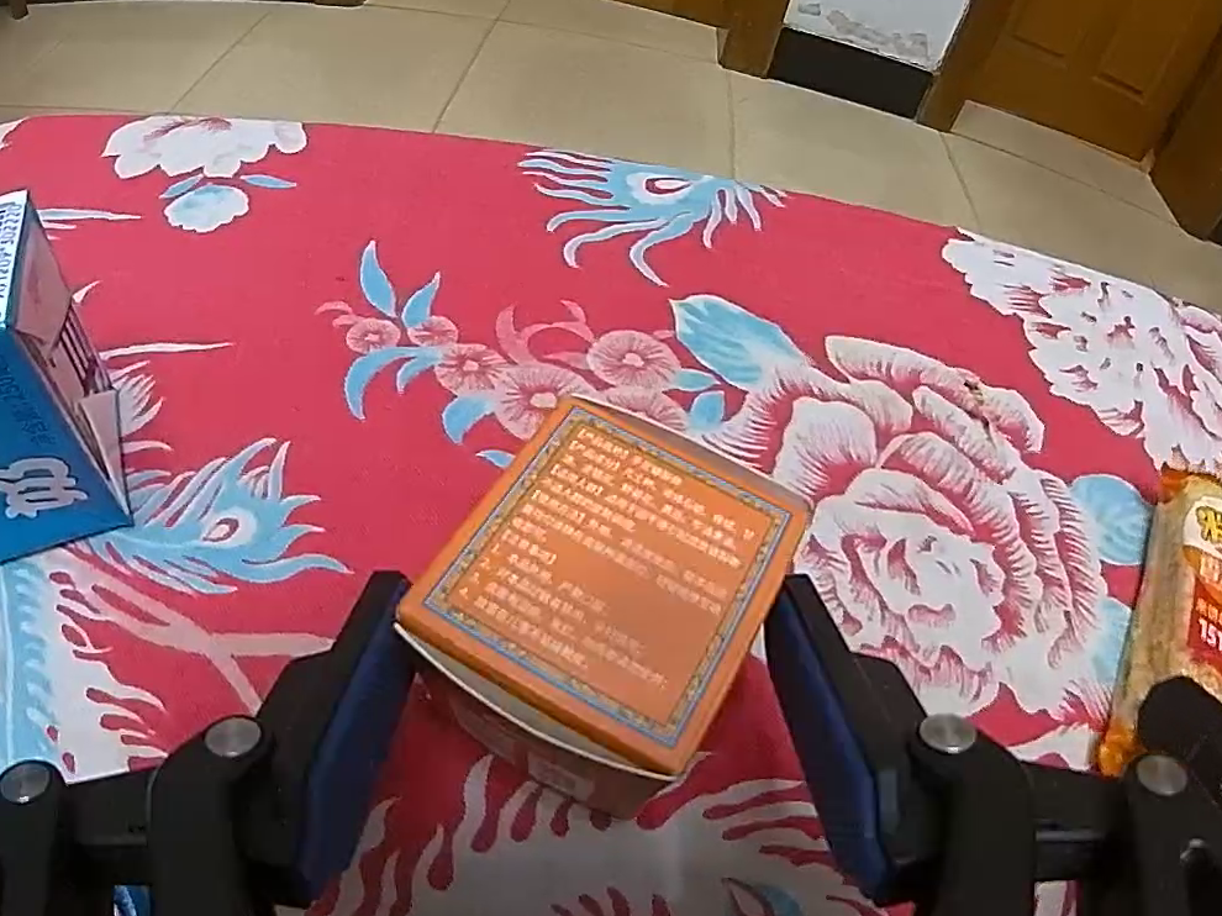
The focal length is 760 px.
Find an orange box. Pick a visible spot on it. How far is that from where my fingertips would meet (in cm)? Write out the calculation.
Where the fingertips would meet: at (597, 592), depth ≈ 13.1 cm
Orange box: at (583, 626), depth ≈ 9.7 cm
Ahead = object depth − fingertip depth = 9.7 − 13.1 = -3.4 cm
Right of the fingertips ≈ -0.2 cm
Down from the fingertips ≈ -0.4 cm
Distance = √(ahead² + right² + down²) = √((-3.4)² + (-0.2)² + (-0.4)²) = 3.4 cm
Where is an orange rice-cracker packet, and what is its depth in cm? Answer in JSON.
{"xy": [1200, 604], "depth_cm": 14.2}
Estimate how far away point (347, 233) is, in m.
0.201
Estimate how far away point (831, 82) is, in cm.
145.9
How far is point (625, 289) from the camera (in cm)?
20.4
